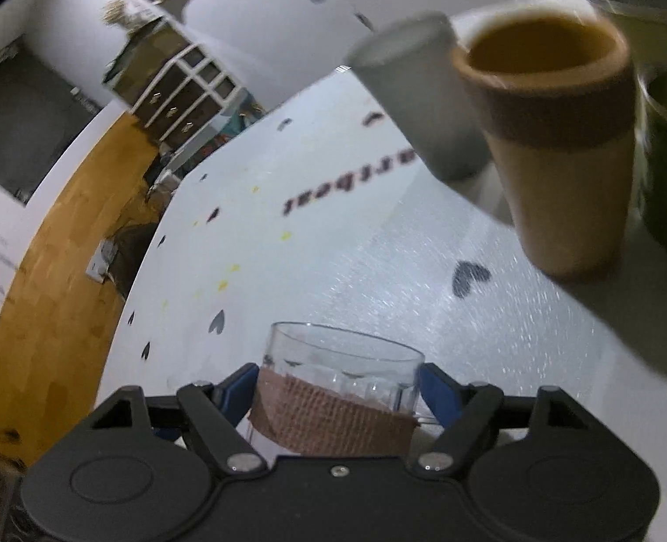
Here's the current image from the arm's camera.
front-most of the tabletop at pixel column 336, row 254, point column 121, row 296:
The tabletop at pixel column 336, row 254.
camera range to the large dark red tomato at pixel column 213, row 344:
Not visible.
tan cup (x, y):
column 560, row 158
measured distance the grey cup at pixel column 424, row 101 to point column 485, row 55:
8 centimeters.
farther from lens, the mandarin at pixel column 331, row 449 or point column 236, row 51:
Not in this picture.
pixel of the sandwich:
Not visible.
